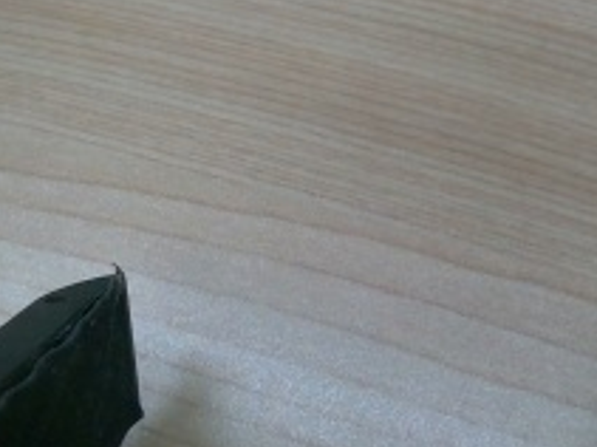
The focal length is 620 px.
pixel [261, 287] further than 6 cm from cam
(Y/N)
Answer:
Y
